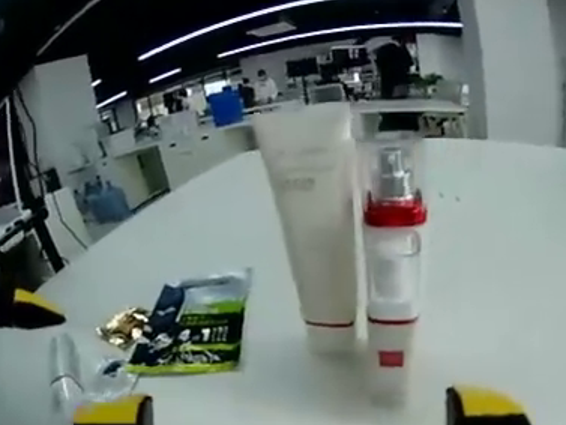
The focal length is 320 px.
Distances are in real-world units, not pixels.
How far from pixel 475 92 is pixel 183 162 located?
8.891 feet

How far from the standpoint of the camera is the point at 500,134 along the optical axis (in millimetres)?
2079

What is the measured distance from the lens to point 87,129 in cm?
345.6

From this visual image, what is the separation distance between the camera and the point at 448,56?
4679 mm

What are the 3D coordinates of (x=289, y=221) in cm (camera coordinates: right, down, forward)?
(0.4, 0.6, 20.2)

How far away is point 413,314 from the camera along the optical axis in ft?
0.479

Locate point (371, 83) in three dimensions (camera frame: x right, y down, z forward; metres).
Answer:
(1.202, -1.846, 4.051)

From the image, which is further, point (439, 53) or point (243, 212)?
point (439, 53)

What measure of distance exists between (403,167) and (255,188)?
56.0cm

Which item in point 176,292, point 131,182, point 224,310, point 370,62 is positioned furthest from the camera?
point 370,62

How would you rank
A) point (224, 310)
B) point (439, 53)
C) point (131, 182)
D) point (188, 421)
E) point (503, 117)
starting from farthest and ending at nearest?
1. point (439, 53)
2. point (131, 182)
3. point (503, 117)
4. point (224, 310)
5. point (188, 421)

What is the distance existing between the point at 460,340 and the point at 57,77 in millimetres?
5001

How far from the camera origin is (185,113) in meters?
3.083

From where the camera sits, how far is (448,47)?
15.151 ft

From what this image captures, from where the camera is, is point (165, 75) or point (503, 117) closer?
point (503, 117)

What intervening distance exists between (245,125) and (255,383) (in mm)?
2666

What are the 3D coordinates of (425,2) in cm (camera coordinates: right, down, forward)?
(229.4, -368.1, 407.3)

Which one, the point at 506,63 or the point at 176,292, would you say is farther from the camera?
the point at 506,63

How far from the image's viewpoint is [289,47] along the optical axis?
5.163 m

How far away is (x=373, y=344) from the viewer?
15.9 centimetres

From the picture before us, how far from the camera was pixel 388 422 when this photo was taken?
0.538 ft

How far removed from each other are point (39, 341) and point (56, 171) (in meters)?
4.095

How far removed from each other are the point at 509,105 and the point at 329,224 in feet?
8.726
